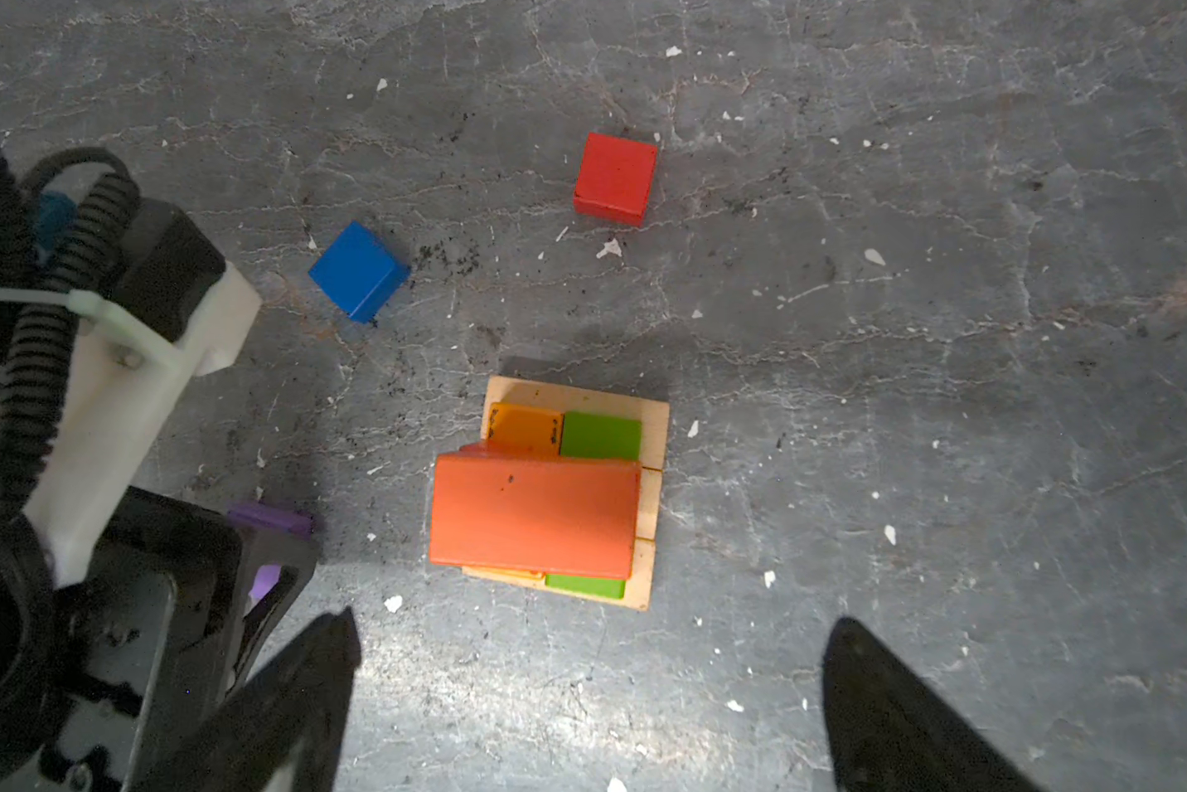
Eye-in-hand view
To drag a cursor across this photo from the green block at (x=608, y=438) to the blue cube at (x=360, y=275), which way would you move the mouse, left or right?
Left
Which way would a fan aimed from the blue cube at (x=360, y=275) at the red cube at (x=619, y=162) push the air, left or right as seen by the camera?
Right
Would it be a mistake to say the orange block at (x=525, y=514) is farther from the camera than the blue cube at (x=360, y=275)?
Yes
